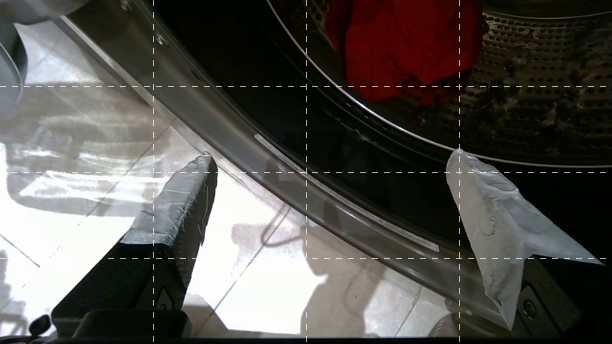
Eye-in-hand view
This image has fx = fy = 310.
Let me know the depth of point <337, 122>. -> 39.0 cm
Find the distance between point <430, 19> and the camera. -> 45.8 cm
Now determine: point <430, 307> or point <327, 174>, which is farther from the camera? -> point <430, 307>
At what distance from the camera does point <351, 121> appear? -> 39.7 cm
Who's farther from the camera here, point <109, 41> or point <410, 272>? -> point <410, 272>
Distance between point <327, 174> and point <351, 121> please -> 8.3 cm
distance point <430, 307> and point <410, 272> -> 30.5 cm
